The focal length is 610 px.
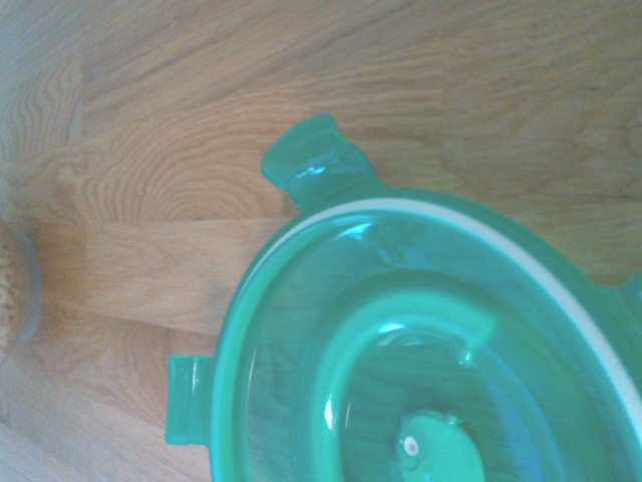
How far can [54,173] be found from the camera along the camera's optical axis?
375 mm

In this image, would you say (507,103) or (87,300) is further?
(87,300)

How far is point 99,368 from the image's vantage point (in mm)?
336

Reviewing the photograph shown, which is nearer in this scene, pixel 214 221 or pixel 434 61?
pixel 434 61

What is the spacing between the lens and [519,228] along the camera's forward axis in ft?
0.51

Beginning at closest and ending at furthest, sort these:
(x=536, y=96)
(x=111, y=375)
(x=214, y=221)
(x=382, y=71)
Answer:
(x=536, y=96)
(x=382, y=71)
(x=214, y=221)
(x=111, y=375)

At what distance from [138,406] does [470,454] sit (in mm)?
195

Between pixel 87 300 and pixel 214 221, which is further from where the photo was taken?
pixel 87 300

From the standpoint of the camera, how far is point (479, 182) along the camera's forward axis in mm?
167

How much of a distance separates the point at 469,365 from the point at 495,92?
0.07m

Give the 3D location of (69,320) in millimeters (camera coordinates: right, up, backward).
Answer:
(-150, -50, -363)

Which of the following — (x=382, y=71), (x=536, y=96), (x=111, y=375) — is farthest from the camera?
(x=111, y=375)

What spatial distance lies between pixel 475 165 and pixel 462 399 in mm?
64

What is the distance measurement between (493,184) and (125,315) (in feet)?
0.71

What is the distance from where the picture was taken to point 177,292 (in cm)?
27.8

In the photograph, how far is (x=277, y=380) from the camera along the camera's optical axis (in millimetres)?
216

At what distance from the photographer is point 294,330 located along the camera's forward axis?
0.21 metres

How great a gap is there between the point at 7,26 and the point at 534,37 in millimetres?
402

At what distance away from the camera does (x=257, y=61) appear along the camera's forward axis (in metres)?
0.24

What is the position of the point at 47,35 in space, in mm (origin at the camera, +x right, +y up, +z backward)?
(-170, 124, -380)

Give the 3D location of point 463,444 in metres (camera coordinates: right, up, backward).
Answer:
(0.038, -0.056, -0.163)

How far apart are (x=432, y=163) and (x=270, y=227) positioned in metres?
0.08

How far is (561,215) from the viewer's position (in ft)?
0.50
